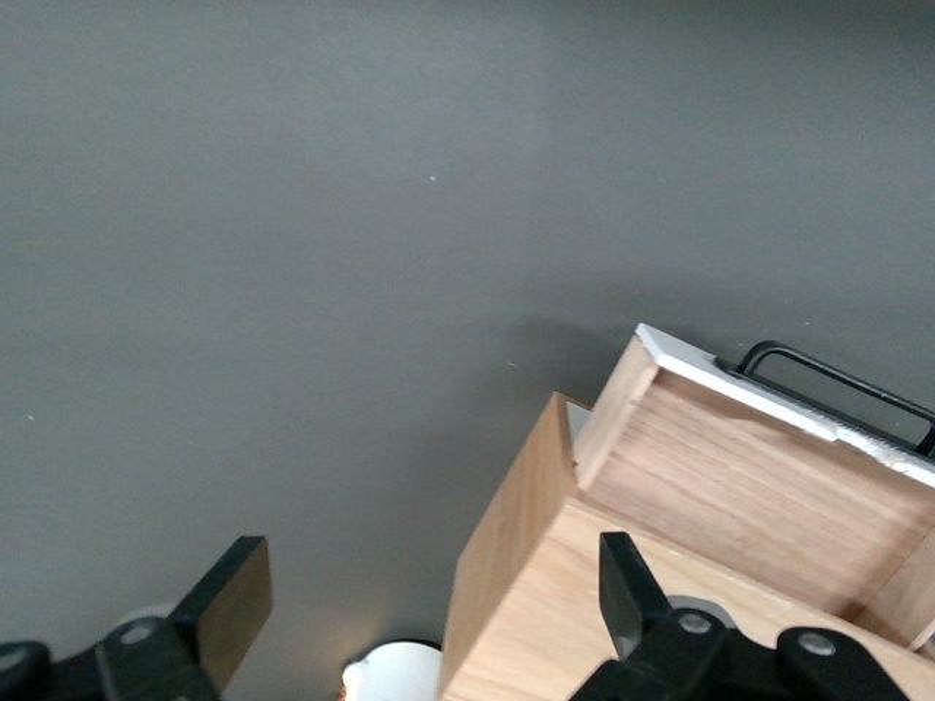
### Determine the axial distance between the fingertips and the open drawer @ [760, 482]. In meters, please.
I'd say 0.313 m.

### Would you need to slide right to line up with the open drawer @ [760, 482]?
yes

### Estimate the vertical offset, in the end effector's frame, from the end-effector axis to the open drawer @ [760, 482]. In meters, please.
Shift 0.073 m down.

